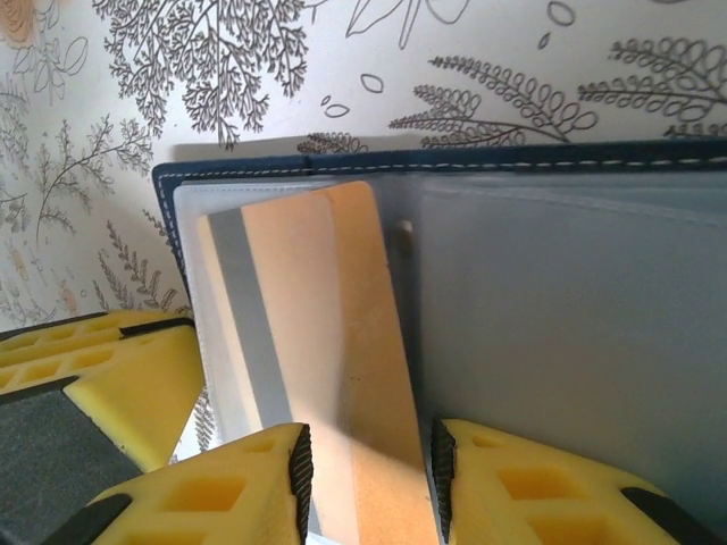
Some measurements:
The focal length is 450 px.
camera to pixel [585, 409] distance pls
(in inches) 2.9in
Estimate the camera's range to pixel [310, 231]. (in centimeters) 8.2cm
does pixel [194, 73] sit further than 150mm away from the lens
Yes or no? No
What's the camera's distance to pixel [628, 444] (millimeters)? 70mm
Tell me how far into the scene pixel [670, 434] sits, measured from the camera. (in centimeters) 6.6cm
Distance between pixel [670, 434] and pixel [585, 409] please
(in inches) 0.5in
